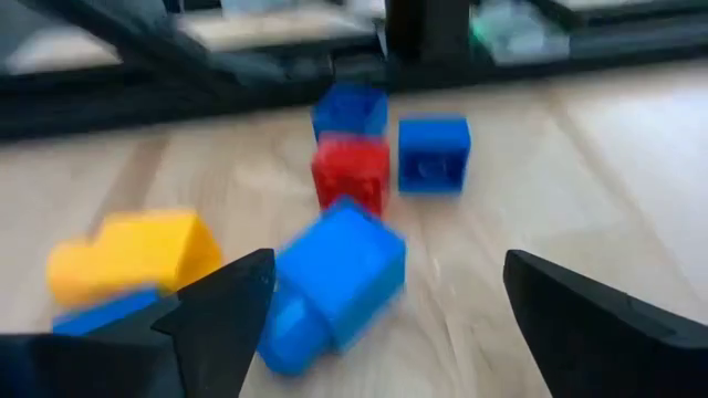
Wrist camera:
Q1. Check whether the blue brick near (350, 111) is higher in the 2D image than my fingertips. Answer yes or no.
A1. yes

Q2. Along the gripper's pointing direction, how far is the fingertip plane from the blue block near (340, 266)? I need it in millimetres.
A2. 6

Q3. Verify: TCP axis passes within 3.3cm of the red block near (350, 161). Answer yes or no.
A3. yes

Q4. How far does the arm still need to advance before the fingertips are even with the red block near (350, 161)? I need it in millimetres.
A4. 52

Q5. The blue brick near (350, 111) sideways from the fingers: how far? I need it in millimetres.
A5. left: 14

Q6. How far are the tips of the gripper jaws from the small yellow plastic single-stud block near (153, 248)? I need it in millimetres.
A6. 86

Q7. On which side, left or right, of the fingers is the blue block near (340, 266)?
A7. left

